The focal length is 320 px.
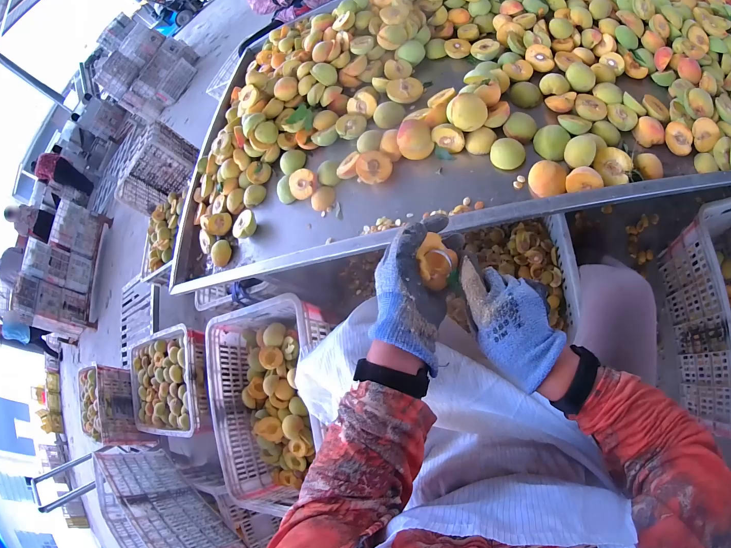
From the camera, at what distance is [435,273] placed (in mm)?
325

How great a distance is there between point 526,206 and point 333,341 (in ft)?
1.122

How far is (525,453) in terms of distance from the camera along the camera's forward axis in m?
0.284

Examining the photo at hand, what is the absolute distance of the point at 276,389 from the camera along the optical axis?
0.760 m

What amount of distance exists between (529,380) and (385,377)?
0.134 meters

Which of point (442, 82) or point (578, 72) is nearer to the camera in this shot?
point (578, 72)

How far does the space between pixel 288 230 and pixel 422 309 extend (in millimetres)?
426

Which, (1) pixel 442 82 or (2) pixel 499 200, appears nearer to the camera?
(2) pixel 499 200

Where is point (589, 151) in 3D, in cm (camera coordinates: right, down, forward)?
(32.4, -18.3, 35.1)

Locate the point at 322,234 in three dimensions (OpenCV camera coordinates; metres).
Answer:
(-0.081, -0.075, 0.588)

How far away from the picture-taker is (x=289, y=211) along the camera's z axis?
25.51 inches

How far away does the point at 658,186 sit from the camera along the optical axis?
1.021 ft

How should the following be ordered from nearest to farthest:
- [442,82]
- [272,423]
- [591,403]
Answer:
1. [591,403]
2. [442,82]
3. [272,423]

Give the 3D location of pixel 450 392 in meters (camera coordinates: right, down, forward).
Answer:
(0.118, 0.169, 0.413)

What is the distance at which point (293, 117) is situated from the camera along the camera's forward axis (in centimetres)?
64.5

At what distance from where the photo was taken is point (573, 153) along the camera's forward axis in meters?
0.368

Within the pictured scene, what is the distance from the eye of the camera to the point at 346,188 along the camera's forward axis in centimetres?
58.8

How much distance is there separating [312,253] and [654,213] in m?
0.960

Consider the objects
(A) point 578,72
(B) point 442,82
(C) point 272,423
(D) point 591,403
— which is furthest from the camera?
(C) point 272,423

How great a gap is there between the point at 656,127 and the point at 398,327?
1.802ft

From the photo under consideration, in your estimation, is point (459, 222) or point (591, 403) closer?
point (591, 403)

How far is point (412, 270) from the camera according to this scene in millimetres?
292

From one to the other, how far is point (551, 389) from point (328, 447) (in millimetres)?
218
